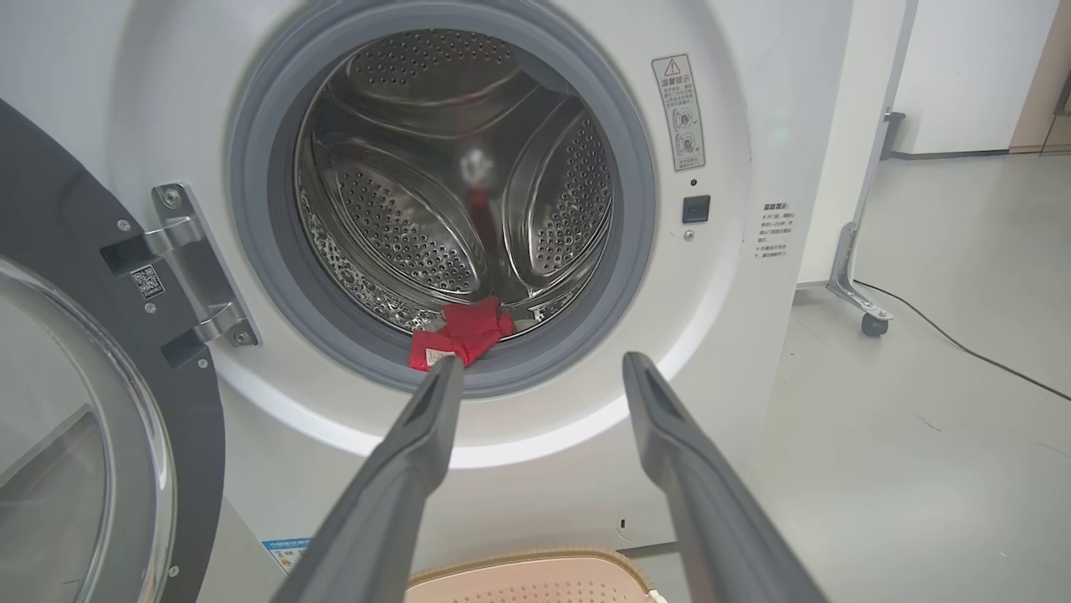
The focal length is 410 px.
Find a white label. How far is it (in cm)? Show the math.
Position in the image: (671, 68)
Edges: (669, 57), (693, 168)
Apparent size = √((693 − 669)² + (168 − 57)²) = 114 px
Real size ≈ 7.4 cm
Distance = focal length × real size / apparent size = 410 × 7.4 / 114 = 26.6 cm
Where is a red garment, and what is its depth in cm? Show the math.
Position in the image: (478, 323)
Edges: (412, 368), (500, 304)
Apparent size = √((500 − 412)² + (368 − 304)²) = 109 px
Real size ≈ 10.0 cm
Distance = focal length × real size / apparent size = 410 × 10.0 / 109 = 37.6 cm
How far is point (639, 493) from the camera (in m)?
0.489
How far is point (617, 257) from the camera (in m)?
0.326
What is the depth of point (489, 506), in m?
0.476
